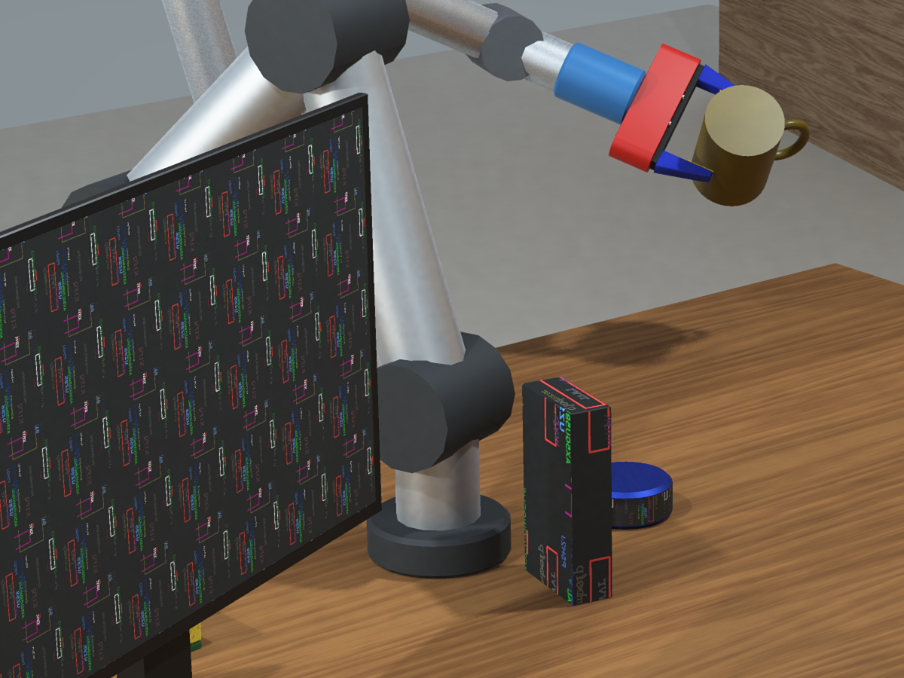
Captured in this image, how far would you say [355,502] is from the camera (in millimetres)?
2180

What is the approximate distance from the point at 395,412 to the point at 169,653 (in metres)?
0.426

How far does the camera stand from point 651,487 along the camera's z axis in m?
2.495

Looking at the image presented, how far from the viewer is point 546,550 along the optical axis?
2.366 metres

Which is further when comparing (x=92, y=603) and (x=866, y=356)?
(x=866, y=356)

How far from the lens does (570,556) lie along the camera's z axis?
232.6 cm

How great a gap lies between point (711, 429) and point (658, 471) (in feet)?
0.704

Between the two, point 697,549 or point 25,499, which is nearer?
point 25,499

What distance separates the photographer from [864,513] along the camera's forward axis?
2.517 m

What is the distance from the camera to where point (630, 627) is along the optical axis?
2.295 metres

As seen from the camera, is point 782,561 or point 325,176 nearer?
point 325,176

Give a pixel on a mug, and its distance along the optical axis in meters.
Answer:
(742, 144), 2.786 meters

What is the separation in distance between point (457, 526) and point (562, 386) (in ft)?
0.535

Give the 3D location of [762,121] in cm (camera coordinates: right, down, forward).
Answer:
(30.9, -21.6, 279.7)

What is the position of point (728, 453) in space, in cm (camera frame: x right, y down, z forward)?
(26.2, 10.8, 266.9)

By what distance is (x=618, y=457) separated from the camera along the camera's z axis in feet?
8.742

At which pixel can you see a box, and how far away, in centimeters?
[567, 490], 231.1 centimeters

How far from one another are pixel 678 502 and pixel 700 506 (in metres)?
0.022

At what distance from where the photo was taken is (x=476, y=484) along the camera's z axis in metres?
2.421
